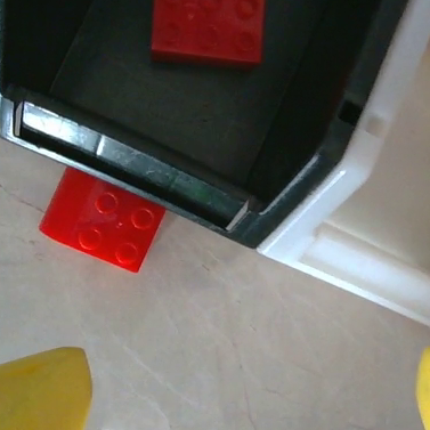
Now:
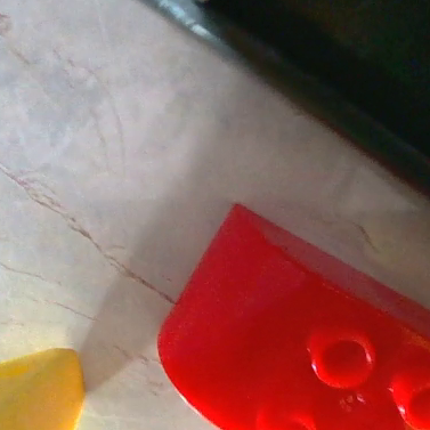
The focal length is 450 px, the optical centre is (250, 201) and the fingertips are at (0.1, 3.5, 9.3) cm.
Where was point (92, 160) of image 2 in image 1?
out of view
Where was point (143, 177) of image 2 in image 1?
[23, 157]
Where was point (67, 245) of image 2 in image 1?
out of view
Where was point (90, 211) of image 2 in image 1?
[0, 174]
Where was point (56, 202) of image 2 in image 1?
out of view
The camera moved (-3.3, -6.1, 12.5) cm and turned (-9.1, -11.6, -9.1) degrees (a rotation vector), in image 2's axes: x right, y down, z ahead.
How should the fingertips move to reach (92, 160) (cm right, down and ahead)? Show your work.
Same point in image 1: out of view, so can't triangulate
Depth ≈ 8.3 cm
Right of the camera = (x - centre x) × depth / focal length = (92 - 250) × 8.3 / 450 = -2.9 cm
Down from the camera = (y - centre y) × depth / focal length = (160 - 201) × 8.3 / 450 = -0.8 cm
From the fingertips = (right, down, depth) - fingertips = (-2.9, -0.8, 8.3) - (0.1, 3.5, 9.3) = (-3.0, -4.3, -1.0) cm
Is that point where the fingertips would close? no
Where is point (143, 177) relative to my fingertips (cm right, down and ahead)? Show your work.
Same point in image 1: (23, 157)
Lens distortion: small
Corrected for the turn = (23, 157) rotated by (9.1, 11.6, 9.1) degrees = (137, 62)
Disparity in y = 62 - 177 = -115 px
Pixels from centre = 62 - 201 = -139 px
Depth = (focal length × move down - pixels from centre × move ahead) / disparity = (450 × (-6.1) - (-139) × 12.5) / (-115) = (-2745 - (-1737.5)) / (-115) = -1007.5 / (-115) = 8.8 cm
Right of the camera = (x - centre x) × depth / focal length = (143 - 250) × 8.8 / 450 = -2.1 cm
Down from the camera = (y - centre y) × depth / focal length = (177 - 201) × 8.8 / 450 = -0.5 cm
From the fingertips = (right, down, depth) - fingertips = (-2.1, -0.5, 8.8) - (0.1, 3.5, 9.3) = (-2.2, -4.0, -0.5) cm
Is that point where the fingertips would close? no
